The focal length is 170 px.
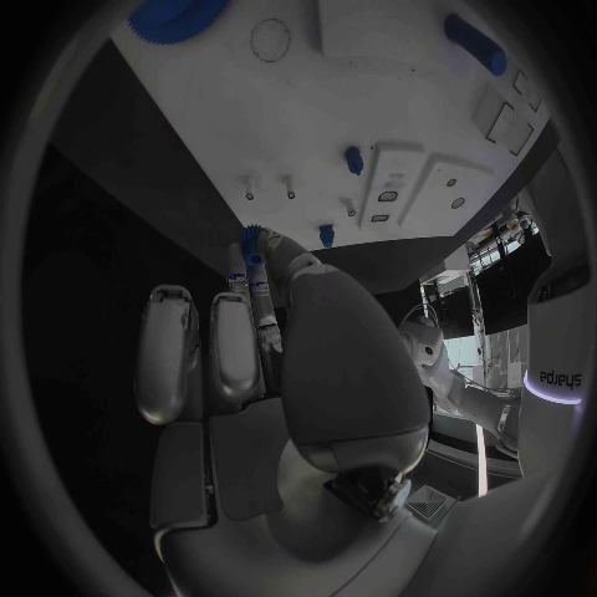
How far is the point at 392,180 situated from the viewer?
0.139 meters

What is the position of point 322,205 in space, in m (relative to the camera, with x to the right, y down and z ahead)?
(0.034, -0.088, 0.188)

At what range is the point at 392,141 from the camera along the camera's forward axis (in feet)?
0.353

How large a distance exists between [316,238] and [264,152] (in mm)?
145

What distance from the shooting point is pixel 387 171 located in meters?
0.130

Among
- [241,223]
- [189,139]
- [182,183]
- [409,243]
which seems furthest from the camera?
[409,243]

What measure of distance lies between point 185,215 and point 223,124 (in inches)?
4.58

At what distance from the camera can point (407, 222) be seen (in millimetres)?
203

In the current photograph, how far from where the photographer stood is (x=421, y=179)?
0.137 meters

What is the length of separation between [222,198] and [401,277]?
515 millimetres

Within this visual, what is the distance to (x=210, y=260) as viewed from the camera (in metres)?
0.285

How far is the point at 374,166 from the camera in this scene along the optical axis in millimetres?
128

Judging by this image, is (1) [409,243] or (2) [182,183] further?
(1) [409,243]

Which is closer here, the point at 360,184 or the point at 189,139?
the point at 189,139

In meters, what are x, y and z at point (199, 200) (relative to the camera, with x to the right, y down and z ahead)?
(-0.106, -0.087, 0.158)

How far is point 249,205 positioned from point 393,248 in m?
0.272

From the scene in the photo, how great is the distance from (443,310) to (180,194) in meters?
1.816

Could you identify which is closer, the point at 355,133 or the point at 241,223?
the point at 355,133

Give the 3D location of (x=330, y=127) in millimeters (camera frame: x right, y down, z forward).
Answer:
(28, -107, 103)

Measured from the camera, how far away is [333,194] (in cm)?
17.1

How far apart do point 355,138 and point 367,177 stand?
1.75 inches

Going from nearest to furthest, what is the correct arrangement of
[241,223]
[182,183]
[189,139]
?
[189,139], [182,183], [241,223]

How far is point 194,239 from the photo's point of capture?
0.219 meters
